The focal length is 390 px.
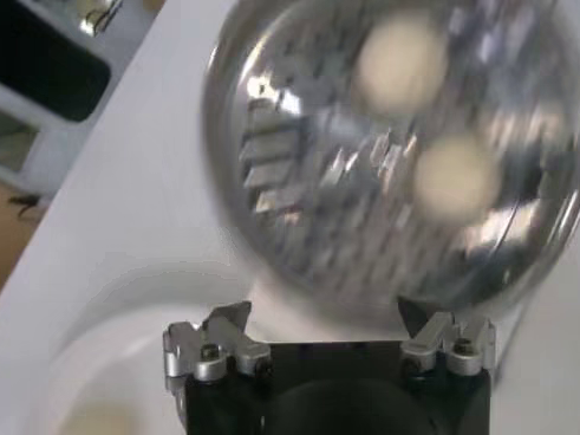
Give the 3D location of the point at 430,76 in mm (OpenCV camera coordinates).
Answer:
(117, -117, 317)

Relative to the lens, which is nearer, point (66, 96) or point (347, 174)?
point (347, 174)

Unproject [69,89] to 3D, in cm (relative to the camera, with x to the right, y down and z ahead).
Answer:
(-49.9, -29.0, 91.6)

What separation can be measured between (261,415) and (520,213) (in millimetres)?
279

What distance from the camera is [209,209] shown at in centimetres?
47.8

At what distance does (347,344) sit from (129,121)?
413mm

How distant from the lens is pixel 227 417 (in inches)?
4.89

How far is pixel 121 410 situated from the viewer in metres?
0.457

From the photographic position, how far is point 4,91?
952mm

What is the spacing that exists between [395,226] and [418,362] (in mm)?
206

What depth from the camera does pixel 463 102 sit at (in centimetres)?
34.4

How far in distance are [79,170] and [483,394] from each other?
0.471 metres

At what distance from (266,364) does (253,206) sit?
19.9cm

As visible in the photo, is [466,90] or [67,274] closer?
[466,90]

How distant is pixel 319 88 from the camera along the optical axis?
0.343 metres

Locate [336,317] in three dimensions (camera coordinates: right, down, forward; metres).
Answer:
(0.034, 0.074, 0.284)

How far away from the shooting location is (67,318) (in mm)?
460

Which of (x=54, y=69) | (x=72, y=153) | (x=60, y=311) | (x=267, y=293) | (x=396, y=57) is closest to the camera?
(x=267, y=293)

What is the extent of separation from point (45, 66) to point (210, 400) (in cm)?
96.1

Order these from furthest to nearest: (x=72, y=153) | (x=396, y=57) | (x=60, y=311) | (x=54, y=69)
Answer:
(x=72, y=153)
(x=54, y=69)
(x=60, y=311)
(x=396, y=57)

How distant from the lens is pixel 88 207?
0.466m

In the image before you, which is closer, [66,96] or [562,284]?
[562,284]

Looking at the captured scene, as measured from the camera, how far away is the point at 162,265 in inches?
18.57
